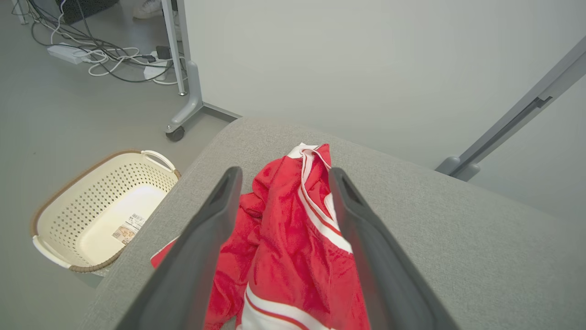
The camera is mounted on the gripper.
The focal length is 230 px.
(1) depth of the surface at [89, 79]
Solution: 42.1 in
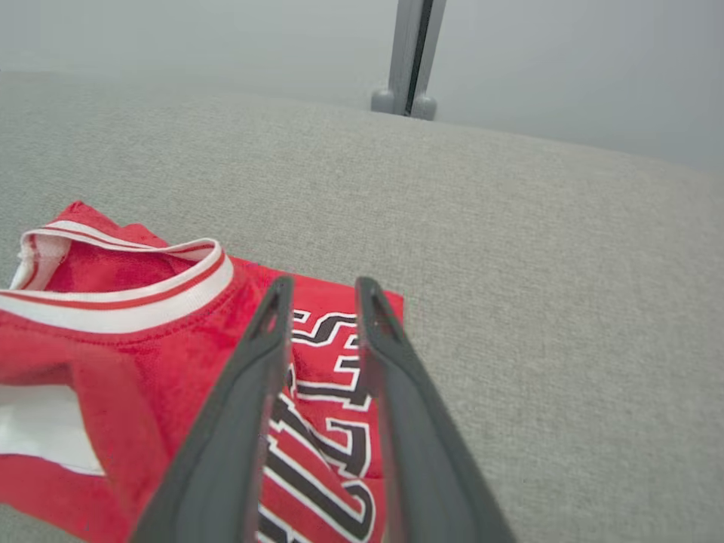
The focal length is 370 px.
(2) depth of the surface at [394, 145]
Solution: 13.1 in
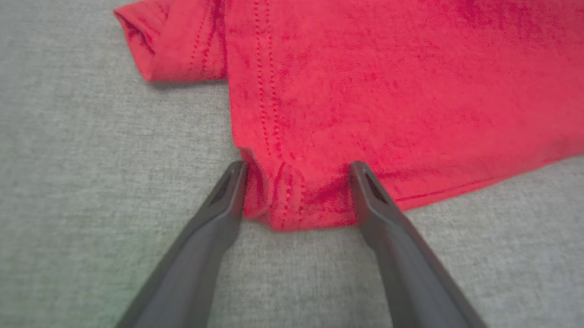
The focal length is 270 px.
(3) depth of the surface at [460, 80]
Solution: 4.6 in
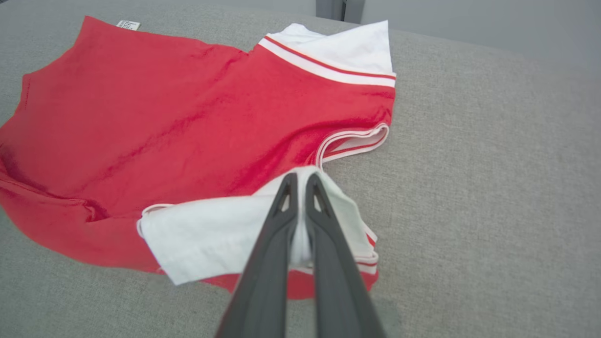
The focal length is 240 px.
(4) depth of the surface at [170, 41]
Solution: 11.0 in
